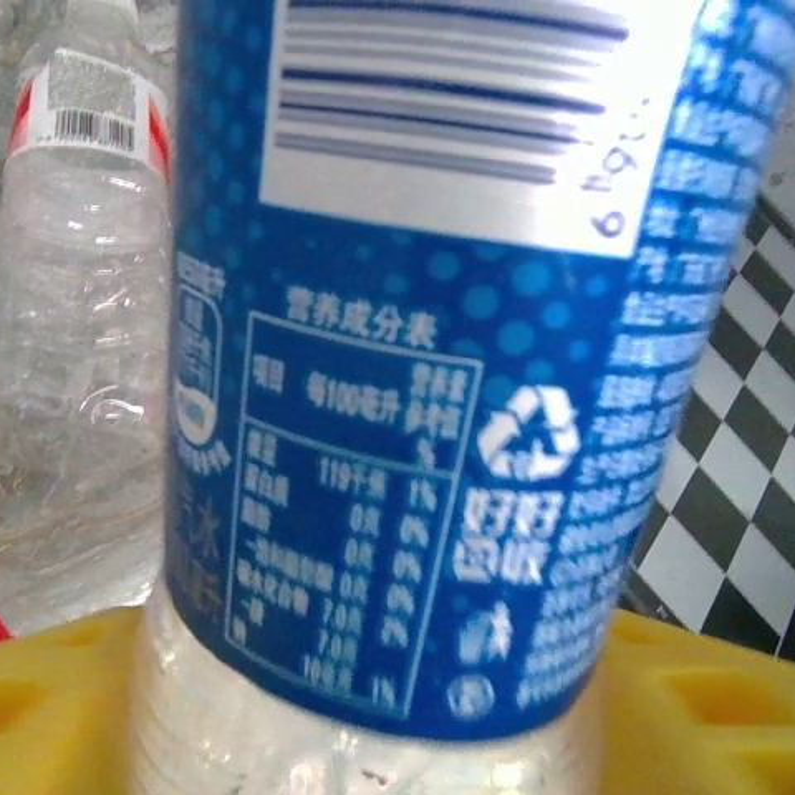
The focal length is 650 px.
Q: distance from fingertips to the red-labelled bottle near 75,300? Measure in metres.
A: 0.179
